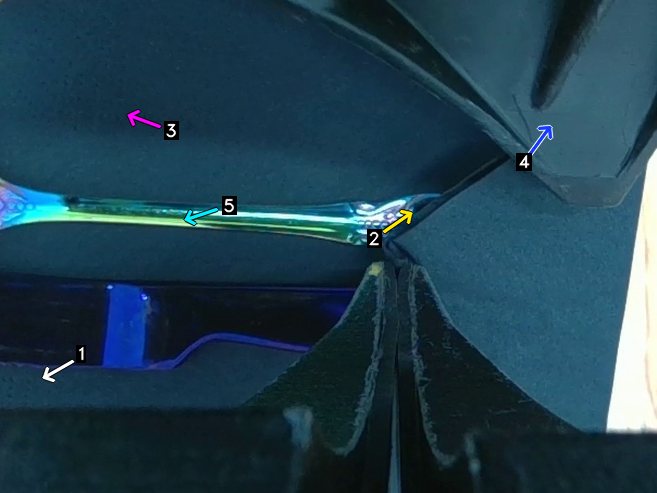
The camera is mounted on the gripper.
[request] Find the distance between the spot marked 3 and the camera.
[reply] 15.8 centimetres
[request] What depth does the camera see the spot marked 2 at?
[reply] 16.3 centimetres
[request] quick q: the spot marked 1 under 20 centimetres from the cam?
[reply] yes
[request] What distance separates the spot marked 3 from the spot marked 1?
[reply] 6.0 centimetres
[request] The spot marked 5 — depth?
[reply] 16.1 centimetres
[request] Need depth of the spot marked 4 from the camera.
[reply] 11.9 centimetres
